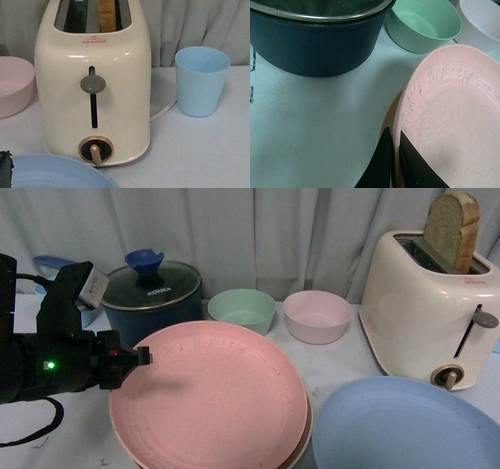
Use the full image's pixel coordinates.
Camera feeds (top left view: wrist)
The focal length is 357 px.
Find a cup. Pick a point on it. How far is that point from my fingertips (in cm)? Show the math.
Where the fingertips would meet: pixel (141, 153), depth ~ 10.0 cm
Cup: pixel (202, 80), depth ~ 47.8 cm
Forward = object depth - fingertip depth = 47.8 - 10.0 = 37.8 cm
Right of the fingertips ~ 11.1 cm
Down from the fingertips ~ -1.2 cm
Total distance = sqrt(forward**2 + right**2 + down**2) = sqrt(37.8**2 + 11.1**2 + (-1.2)**2) = 39.4 cm
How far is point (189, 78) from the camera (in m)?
0.484
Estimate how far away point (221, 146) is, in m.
0.473
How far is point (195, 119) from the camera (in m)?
0.521
